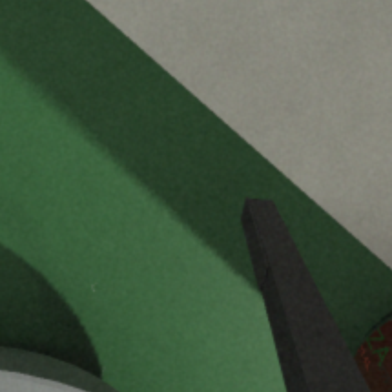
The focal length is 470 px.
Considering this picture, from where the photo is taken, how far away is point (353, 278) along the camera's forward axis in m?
0.17

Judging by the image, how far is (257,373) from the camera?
0.20 m

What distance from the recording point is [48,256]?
147 millimetres

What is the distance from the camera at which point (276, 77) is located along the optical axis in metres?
0.12

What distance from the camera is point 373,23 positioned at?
0.11 meters
